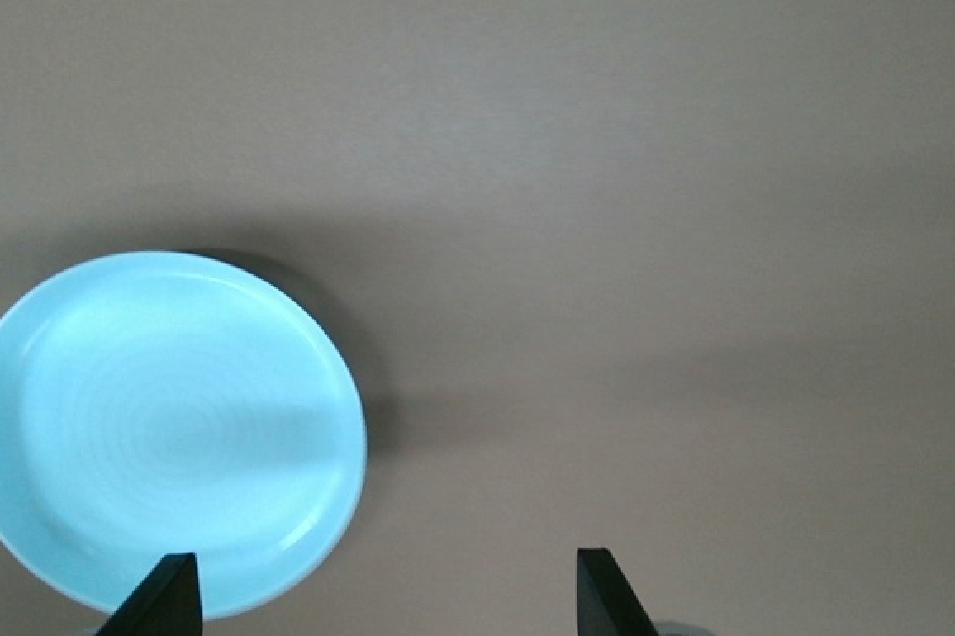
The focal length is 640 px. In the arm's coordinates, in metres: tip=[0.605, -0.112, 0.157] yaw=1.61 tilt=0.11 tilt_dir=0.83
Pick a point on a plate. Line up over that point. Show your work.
Plate: at (159, 408)
Where the gripper would land: (379, 386)
Offset right in the picture ≈ -0.108 m
Offset up in the picture ≈ -0.008 m
Picture right, in the arm's axes = (cos(yaw), sin(yaw)) = (cos(1.61), sin(1.61)) = (-0.039, 0.999)
Picture up, in the arm's axes = (-sin(yaw), cos(yaw)) = (-0.999, -0.039)
Move = offset right × picture right + offset up × picture up = -0.108 × (-0.039, 0.999) + (-0.008) × (-0.999, -0.039) = (0.012, -0.108) m
Goal = tip + move = (0.605, -0.112) + (0.012, -0.108) = (0.617, -0.220) m
Length of the move = √(0.012² + (-0.108)²) = 0.109 m
Lined up to begin with (within 0.02 m)? 0.109 ≥ 0.02, so no
